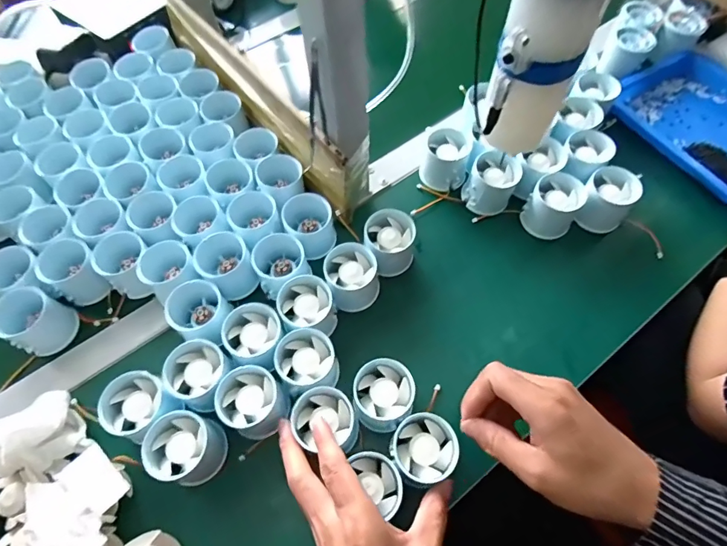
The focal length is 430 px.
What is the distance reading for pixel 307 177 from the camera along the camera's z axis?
0.493m

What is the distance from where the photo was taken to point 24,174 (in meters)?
0.504

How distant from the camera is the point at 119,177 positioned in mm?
497

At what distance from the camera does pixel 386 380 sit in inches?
14.84

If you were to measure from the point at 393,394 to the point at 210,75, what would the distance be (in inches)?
18.90

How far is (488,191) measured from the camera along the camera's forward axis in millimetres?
471

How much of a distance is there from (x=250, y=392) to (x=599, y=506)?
0.273 m

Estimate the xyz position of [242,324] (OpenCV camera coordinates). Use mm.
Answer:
(-114, 48, 405)

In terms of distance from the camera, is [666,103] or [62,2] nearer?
[666,103]

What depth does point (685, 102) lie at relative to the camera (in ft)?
1.926

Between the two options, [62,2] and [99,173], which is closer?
[99,173]

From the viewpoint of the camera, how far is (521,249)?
1.648ft

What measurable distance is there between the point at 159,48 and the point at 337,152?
0.373 m

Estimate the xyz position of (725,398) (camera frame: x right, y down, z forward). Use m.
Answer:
(0.341, 0.119, 0.407)

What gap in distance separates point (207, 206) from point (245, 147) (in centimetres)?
8.9

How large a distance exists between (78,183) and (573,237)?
57.2 centimetres

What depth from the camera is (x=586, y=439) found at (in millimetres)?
286

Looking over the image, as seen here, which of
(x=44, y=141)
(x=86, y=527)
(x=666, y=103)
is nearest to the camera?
(x=86, y=527)

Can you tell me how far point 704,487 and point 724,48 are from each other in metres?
0.650

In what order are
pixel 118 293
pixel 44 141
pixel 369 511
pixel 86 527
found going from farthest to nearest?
pixel 44 141 → pixel 118 293 → pixel 86 527 → pixel 369 511

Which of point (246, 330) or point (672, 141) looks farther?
point (672, 141)

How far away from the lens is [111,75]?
57.6 cm

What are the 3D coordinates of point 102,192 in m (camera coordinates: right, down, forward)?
(-0.291, -0.089, 0.482)
